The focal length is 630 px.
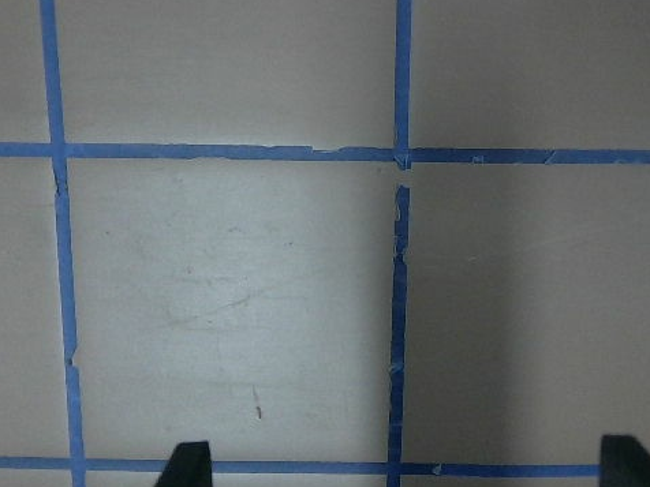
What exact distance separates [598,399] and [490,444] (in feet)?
0.290

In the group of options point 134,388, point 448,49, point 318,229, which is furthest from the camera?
point 134,388

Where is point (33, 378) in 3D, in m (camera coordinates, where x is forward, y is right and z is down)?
(0.488, -0.218, 0.101)

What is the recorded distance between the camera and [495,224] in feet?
1.468

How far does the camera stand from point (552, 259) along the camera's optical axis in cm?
45.2

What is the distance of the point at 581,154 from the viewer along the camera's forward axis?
43.4 centimetres

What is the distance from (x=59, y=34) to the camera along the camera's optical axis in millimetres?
431

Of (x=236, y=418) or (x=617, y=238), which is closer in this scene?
(x=617, y=238)

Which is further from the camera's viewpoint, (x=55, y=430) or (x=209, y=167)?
(x=55, y=430)

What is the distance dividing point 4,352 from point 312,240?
0.804 ft

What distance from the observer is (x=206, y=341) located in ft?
1.561

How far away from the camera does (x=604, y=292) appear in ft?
1.494

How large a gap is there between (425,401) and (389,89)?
0.233 meters

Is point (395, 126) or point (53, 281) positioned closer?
point (395, 126)

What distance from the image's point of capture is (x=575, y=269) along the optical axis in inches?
17.81

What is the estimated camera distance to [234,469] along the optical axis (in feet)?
1.633

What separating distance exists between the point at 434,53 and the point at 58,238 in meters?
0.297

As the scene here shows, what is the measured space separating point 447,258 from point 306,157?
12.5 cm

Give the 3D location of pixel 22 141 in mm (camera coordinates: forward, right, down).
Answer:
(449, -211, -72)

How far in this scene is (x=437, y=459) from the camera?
48.9cm

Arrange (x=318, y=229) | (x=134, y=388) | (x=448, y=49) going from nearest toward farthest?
(x=448, y=49)
(x=318, y=229)
(x=134, y=388)

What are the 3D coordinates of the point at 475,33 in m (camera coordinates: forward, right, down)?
(0.420, 0.102, -0.143)

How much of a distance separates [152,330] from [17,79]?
0.654 ft
